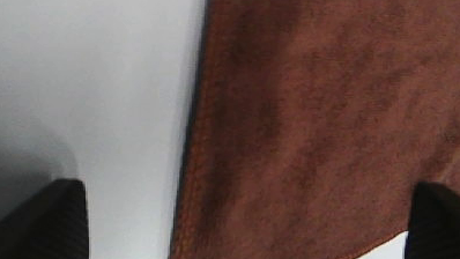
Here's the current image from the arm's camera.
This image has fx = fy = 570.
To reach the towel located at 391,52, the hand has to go right.
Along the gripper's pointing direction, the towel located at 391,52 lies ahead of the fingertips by 9.6 cm.
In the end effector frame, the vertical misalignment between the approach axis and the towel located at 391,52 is 0.5 cm up.
